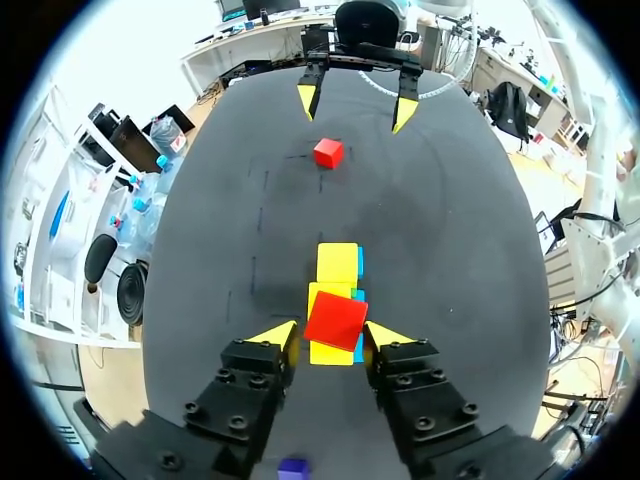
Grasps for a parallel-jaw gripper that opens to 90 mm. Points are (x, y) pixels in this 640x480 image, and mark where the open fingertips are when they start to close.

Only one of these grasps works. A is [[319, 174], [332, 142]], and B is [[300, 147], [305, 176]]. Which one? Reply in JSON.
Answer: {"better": "A", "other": "misses"}

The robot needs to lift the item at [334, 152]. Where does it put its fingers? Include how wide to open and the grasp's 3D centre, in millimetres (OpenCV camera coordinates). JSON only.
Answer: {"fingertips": [[325, 172], [346, 149]], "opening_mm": 56, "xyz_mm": [10, -124, 292]}

